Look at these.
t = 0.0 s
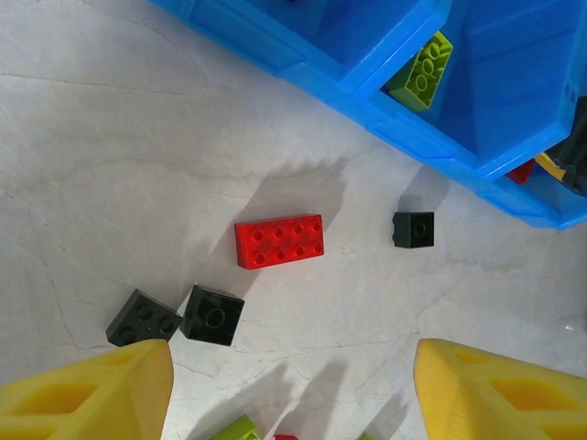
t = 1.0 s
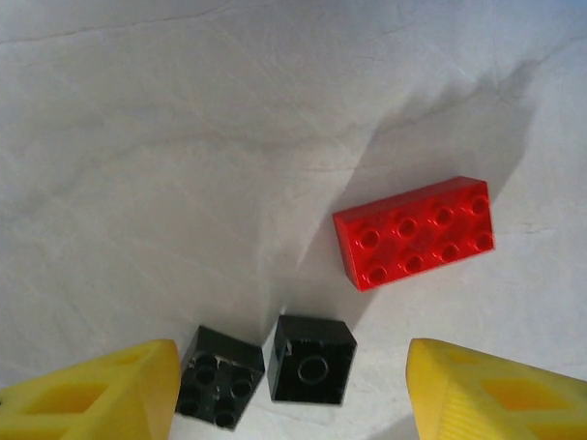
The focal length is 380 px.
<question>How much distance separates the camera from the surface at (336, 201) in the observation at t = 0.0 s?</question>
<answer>~31.8 centimeters</answer>
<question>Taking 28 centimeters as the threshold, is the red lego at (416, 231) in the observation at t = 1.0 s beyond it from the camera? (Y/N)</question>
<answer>N</answer>
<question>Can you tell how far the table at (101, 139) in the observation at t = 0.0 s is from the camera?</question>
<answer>~22.7 centimeters</answer>
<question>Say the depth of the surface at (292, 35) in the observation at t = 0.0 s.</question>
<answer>~22.7 centimeters</answer>
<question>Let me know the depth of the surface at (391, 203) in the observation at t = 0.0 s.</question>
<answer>~35.1 centimeters</answer>
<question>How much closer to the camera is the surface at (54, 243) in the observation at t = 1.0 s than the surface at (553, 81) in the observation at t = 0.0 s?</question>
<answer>13.7 centimeters</answer>
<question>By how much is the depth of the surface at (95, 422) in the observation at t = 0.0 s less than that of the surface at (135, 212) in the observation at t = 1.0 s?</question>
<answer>9.7 centimeters</answer>
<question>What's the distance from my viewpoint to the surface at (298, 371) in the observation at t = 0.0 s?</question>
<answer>~30.7 centimeters</answer>
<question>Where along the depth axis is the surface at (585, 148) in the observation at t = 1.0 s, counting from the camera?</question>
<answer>~18.4 centimeters</answer>
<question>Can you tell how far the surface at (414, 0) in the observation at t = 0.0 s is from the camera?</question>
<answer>~20.9 centimeters</answer>
